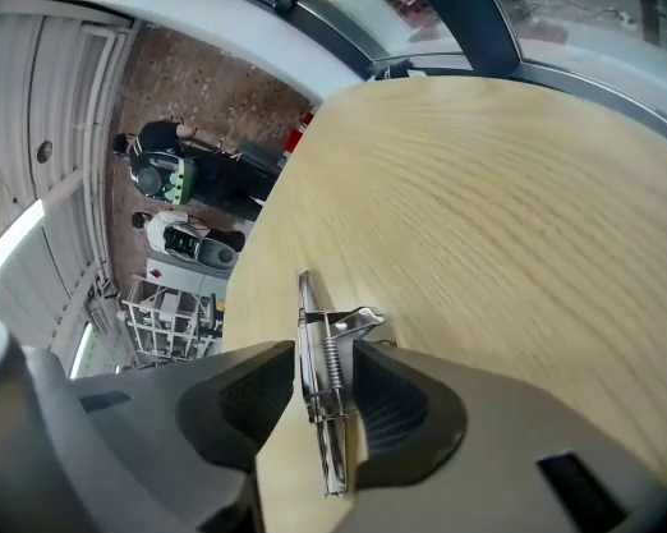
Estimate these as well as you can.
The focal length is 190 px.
Between the surface at (159, 339) and the surface at (368, 76), what's the distance (inches)?

232.7 in.

Taking 90 in as the threshold, is the surface at (159, 339) beyond it from the camera?

Yes.

Distance of the surface at (350, 185) relative to the surface at (331, 131) (inches)?

5.6 in.

From this vantage point, how far off is the surface at (228, 138) (inches)?

72.0 in.

ok so the surface at (331, 131) and the surface at (422, 197), which one is further away from the camera in this shot

The surface at (331, 131).

Where along the depth axis is the surface at (350, 185), counting from the camera (inches)?

6.7 in.

